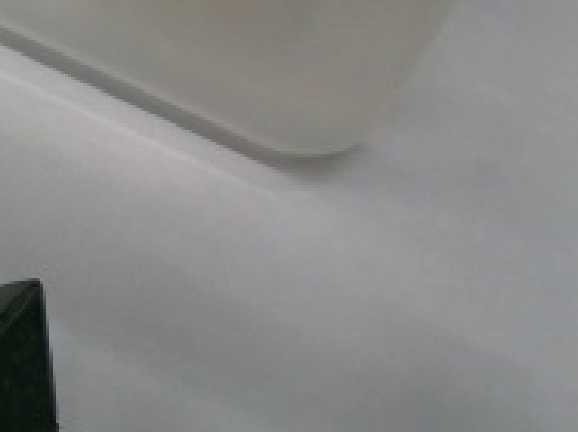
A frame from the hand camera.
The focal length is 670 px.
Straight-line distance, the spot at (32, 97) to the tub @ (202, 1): 0.051 meters.
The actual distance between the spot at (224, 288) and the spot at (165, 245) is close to 0.015 meters.
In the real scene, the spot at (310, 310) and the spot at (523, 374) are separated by 0.051 meters, point to point.
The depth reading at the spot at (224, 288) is 0.139 meters.
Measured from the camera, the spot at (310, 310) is 0.142 meters away.
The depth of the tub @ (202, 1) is 0.128 meters.
